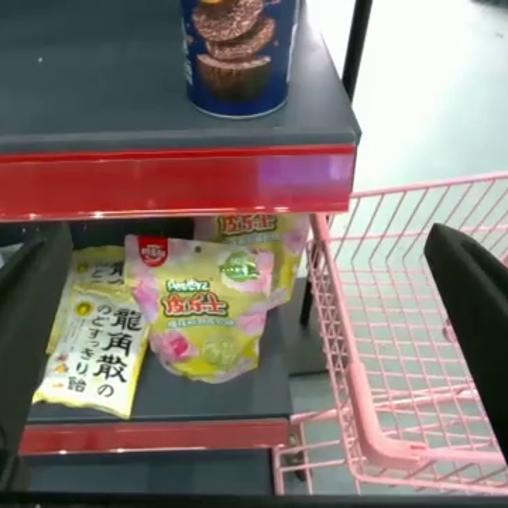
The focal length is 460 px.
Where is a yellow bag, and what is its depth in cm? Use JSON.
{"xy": [199, 282], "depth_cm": 53.5}
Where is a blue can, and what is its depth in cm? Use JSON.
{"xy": [239, 30], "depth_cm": 24.1}
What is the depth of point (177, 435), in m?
0.622
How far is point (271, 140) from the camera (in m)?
0.268
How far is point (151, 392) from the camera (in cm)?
62.9
